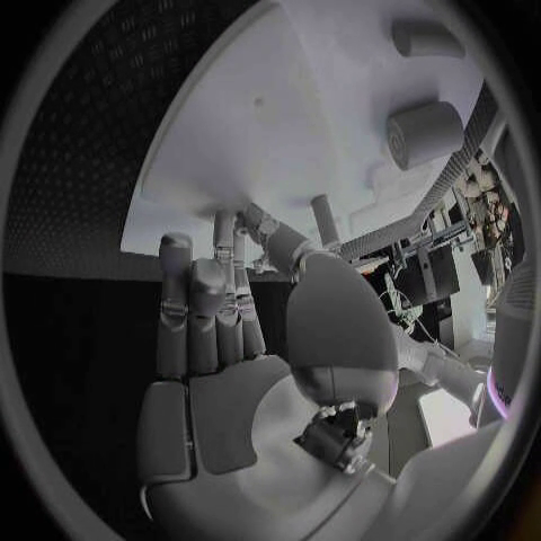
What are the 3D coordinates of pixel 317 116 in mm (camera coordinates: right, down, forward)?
(27, -65, 62)

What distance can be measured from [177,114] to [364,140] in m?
0.12

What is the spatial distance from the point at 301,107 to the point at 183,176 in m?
0.07

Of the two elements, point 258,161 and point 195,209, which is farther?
point 195,209

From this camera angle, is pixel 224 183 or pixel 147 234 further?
pixel 147 234

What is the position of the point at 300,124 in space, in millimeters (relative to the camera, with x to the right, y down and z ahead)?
(18, -61, 65)

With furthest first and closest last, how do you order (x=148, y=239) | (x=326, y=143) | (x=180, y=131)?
(x=148, y=239) > (x=326, y=143) > (x=180, y=131)

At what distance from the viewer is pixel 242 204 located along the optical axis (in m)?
0.12

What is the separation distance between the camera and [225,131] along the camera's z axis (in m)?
0.06

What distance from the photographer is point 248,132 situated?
64mm

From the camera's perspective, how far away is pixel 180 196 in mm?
90

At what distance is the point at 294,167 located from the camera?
0.305 ft

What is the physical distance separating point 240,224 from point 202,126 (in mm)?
72

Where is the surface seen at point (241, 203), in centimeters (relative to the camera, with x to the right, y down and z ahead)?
(-1.9, -4.2, 11.5)

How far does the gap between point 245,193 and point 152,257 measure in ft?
0.57

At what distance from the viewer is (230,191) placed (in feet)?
0.33

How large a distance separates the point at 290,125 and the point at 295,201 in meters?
0.07

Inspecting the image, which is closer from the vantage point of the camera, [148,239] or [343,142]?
[343,142]

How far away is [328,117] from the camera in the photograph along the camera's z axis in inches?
2.52

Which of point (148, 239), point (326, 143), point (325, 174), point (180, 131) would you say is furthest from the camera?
point (148, 239)

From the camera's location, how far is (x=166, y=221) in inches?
4.48

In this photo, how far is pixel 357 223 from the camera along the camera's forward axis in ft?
0.77

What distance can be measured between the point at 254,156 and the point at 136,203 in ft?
0.29
